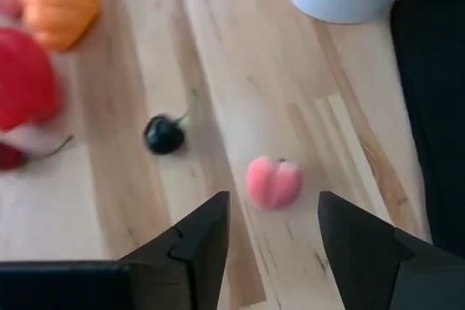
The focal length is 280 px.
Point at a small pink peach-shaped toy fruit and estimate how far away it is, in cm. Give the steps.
Pixel: (275, 182)
Edges: (247, 182), (301, 182)
Apparent span = 301 - 247 = 54 px
Real span ≈ 3.1 cm
Distance from the camera = focal length · real span / apparent span = 280 · 3.1 / 54 = 16.1 cm
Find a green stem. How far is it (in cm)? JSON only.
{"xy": [182, 117], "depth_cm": 18.8}
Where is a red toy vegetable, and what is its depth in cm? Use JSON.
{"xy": [12, 77], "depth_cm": 15.5}
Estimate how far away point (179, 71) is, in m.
0.198
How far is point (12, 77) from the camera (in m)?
0.155
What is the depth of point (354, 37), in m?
0.207
